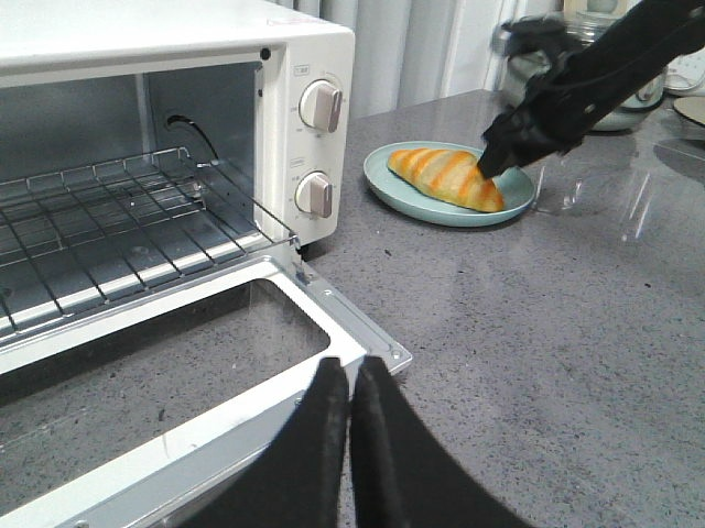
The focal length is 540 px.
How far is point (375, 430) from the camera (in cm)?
8.3
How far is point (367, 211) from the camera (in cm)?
59.2
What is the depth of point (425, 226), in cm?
57.6
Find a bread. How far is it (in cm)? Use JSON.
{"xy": [446, 175], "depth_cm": 60.5}
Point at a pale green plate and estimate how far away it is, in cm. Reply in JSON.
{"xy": [400, 195], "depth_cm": 62.1}
